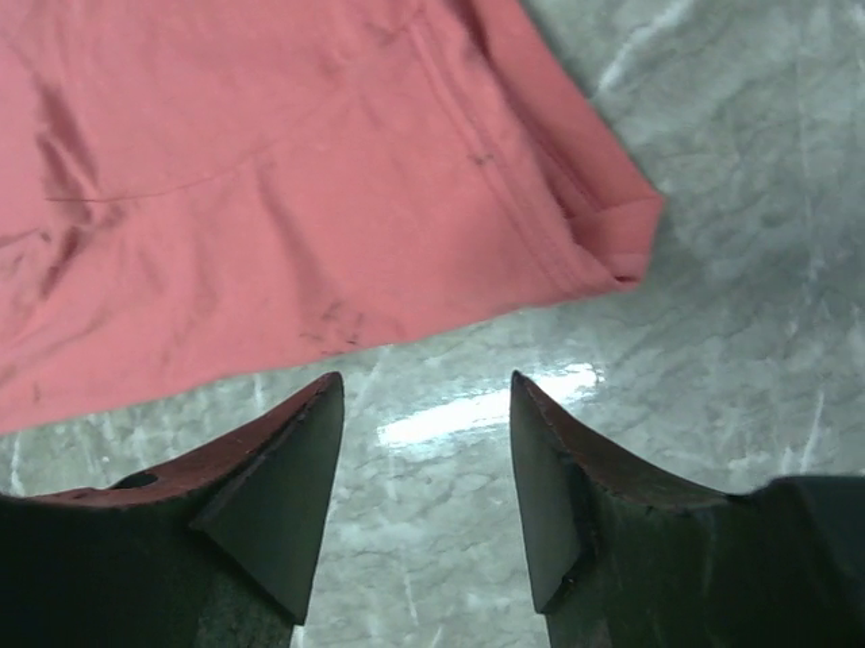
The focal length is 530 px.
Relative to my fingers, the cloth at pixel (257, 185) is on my left.
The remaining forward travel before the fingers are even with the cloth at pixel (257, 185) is one hundred fourteen millimetres.
